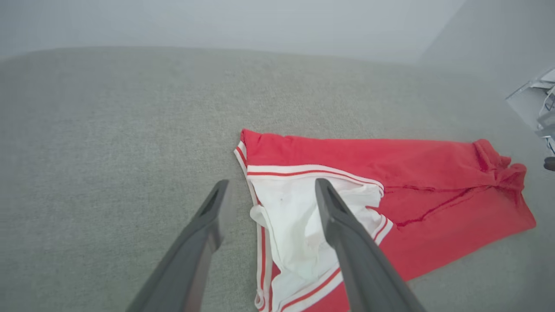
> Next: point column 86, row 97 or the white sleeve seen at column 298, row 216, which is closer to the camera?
the white sleeve seen at column 298, row 216
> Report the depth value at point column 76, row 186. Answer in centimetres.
21 centimetres
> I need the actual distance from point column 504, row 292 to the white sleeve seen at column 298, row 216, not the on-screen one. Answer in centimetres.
31 centimetres
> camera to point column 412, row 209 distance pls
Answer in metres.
0.27 metres
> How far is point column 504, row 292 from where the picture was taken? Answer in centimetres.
26 centimetres
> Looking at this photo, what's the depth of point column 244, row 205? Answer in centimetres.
23 centimetres
